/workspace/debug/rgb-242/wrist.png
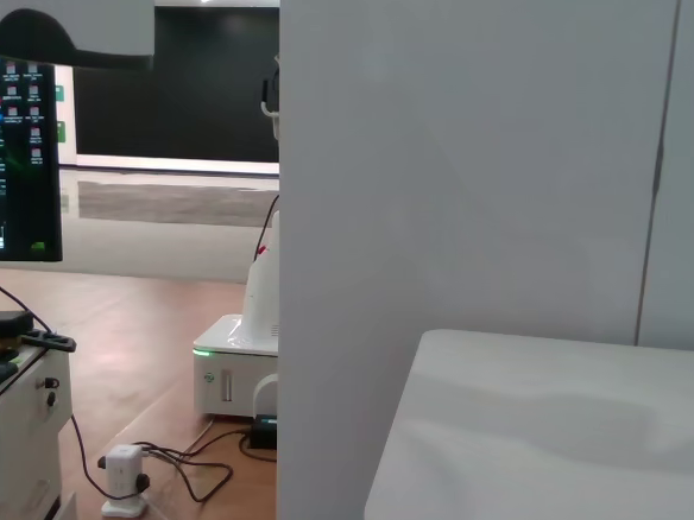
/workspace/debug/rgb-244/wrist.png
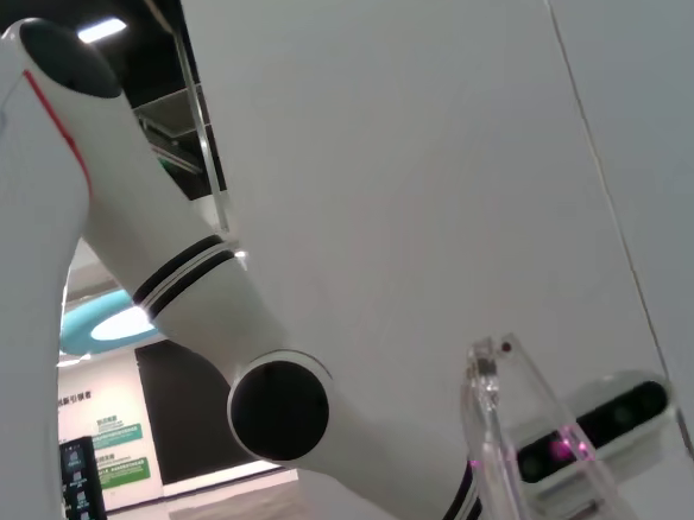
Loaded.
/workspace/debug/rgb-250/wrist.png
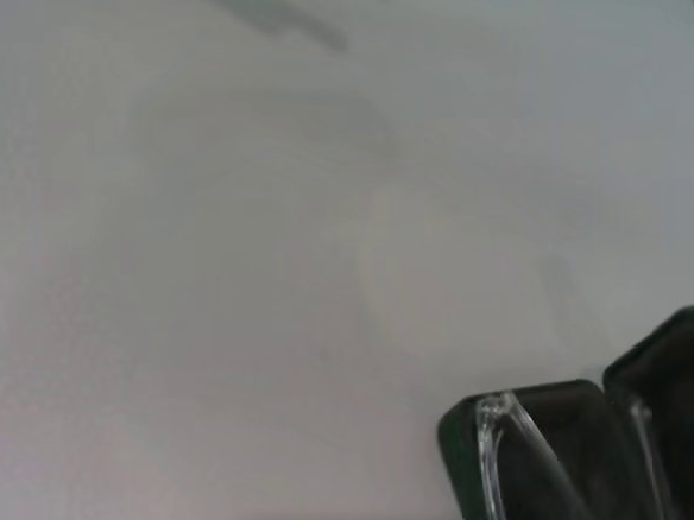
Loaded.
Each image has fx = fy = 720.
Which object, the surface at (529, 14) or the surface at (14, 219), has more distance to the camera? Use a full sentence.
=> In terms of distance to the camera, between the surface at (529, 14) and the surface at (14, 219) the larger belongs to the surface at (529, 14).
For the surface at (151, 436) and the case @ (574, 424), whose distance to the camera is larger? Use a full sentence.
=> In this photo, of the surface at (151, 436) and the case @ (574, 424), the more distant one is the case @ (574, 424).
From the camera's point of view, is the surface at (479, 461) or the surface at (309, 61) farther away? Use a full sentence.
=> In this photo, of the surface at (309, 61) and the surface at (479, 461), the more distant one is the surface at (309, 61).
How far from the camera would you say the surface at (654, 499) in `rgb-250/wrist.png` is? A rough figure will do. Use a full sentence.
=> The distance from the camera to the surface at (654, 499) in `rgb-250/wrist.png` comes out to 0.2 m.
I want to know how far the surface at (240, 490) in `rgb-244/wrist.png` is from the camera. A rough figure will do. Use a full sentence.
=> The surface at (240, 490) in `rgb-244/wrist.png` is at a depth of 6.7 m.
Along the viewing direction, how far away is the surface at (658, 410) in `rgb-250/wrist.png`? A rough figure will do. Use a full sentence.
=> The surface at (658, 410) in `rgb-250/wrist.png` appears at a camera distance of 0.2 m.
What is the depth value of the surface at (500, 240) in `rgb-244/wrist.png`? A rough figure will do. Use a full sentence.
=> Relative to the camera, the surface at (500, 240) in `rgb-244/wrist.png` sits at a depth of 0.7 m.
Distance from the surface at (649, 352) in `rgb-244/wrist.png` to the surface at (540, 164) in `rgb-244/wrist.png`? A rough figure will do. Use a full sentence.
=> The 3D distance between the surface at (540, 164) in `rgb-244/wrist.png` and the surface at (649, 352) in `rgb-244/wrist.png` comes to 0.2 m.
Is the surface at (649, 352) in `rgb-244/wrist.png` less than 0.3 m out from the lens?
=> no
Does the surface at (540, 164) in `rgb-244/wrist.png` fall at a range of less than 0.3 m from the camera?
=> no
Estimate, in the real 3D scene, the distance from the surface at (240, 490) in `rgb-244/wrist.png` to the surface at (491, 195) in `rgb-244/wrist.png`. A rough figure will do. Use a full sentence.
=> The distance separating the surface at (240, 490) in `rgb-244/wrist.png` and the surface at (491, 195) in `rgb-244/wrist.png` is roughly 6.5 m.
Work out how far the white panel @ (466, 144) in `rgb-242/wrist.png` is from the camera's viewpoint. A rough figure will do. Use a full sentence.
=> The scene depth at the white panel @ (466, 144) in `rgb-242/wrist.png` is 0.7 m.
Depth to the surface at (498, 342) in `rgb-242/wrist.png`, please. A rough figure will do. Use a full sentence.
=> The scene depth at the surface at (498, 342) in `rgb-242/wrist.png` is 0.7 m.
